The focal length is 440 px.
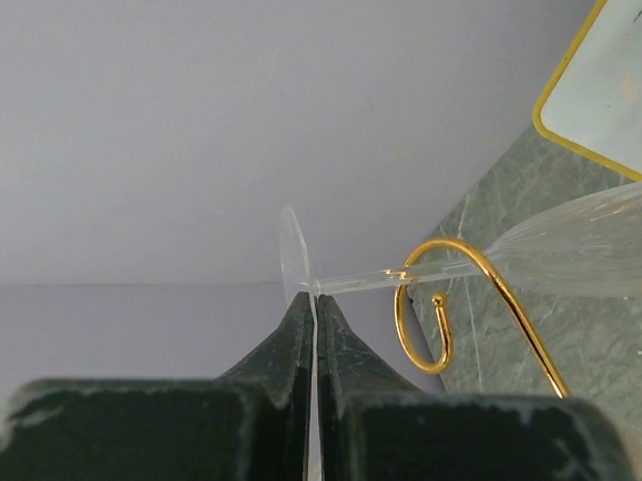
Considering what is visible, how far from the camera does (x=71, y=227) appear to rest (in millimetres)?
462

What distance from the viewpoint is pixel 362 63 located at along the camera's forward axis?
1.312ft

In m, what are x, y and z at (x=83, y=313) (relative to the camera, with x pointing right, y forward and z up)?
(-0.286, 0.517, -0.087)

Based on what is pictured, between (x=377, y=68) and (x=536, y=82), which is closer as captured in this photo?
(x=377, y=68)

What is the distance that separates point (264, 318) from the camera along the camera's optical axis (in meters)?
0.610

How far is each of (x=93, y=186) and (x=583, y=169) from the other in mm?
503

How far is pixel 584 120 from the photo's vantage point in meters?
0.329

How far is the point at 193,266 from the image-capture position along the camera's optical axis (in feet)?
1.882

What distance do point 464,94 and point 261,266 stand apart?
342mm

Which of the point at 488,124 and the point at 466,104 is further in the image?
the point at 488,124

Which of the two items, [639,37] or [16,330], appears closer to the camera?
[639,37]

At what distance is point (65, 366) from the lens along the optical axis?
18.66 inches

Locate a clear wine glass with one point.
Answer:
[588, 248]

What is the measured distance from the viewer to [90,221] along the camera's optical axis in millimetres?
462

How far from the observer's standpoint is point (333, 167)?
50.0 centimetres

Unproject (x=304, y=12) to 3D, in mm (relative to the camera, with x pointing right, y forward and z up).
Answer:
(-13, 350, 184)

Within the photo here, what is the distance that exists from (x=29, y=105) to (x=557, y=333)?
1.803ft

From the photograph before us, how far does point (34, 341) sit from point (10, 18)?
0.337 m
